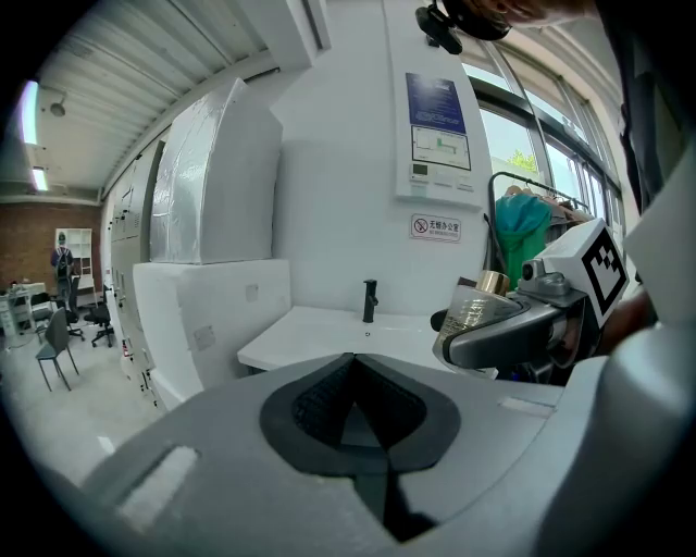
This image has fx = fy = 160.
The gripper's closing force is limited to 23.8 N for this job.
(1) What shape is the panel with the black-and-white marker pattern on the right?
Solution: Square
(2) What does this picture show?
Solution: A wide-angle view from a gripper facing a white sink with a black faucet in a bright office-like room, with another gripper holding a clear container with a gold-coloured top on the right.
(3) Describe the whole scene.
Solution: A fisheye camera looks over a grey gripper toward a white sink set against a white wall, with large white and silvery box-like blocks to its left and a gripper holding a clear container to its right. Clothes hang on a rack near tall windows on the right. On the far left, the room opens onto chairs, desks and a person standing near a brick wall.
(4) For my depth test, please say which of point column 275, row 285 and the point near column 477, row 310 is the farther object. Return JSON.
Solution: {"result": "point column 275, row 285"}
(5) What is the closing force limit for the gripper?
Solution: 23.8 N
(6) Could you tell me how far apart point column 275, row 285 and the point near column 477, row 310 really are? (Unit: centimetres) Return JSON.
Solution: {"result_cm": 65.2}
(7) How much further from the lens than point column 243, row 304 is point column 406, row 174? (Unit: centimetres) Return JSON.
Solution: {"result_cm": 17.4}
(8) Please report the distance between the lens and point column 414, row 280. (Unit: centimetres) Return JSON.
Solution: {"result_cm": 71.4}
